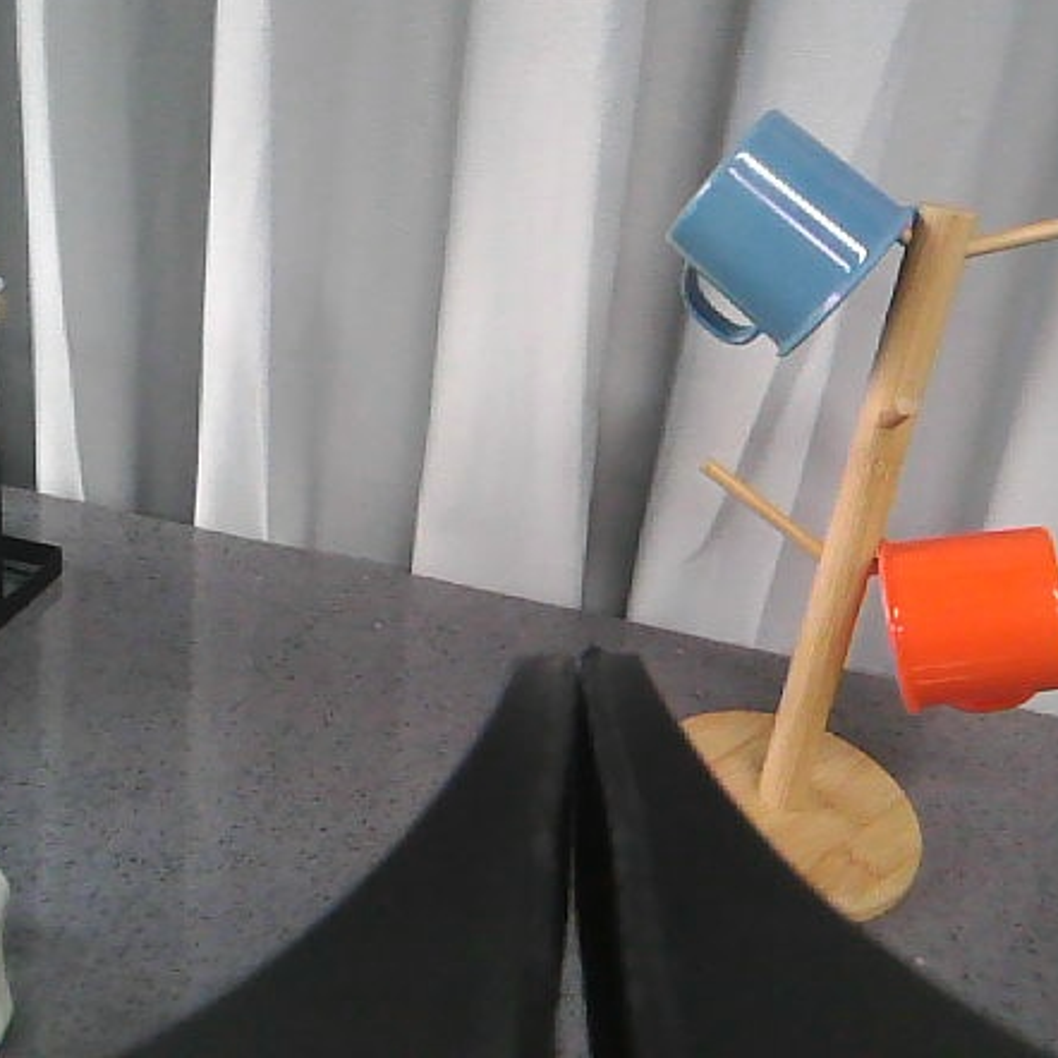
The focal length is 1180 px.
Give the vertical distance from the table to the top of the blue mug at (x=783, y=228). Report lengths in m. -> approximately 0.304 metres
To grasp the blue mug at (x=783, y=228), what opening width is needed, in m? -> approximately 0.066 metres
